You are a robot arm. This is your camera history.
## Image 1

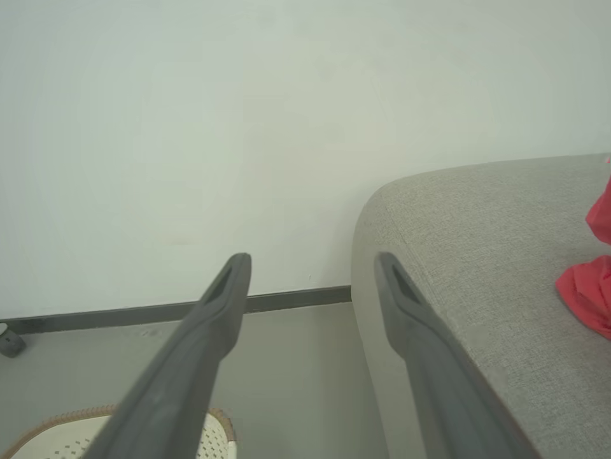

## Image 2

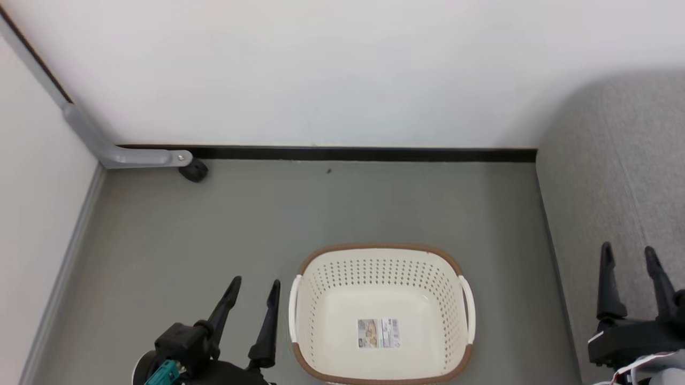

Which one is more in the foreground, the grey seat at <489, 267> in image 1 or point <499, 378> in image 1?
point <499, 378> in image 1
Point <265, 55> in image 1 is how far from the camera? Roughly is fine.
approximately 458 mm
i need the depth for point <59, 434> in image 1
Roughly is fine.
approximately 395 mm
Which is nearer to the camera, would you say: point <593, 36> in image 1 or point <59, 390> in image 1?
point <593, 36> in image 1
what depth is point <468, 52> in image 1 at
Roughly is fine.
approximately 447 mm
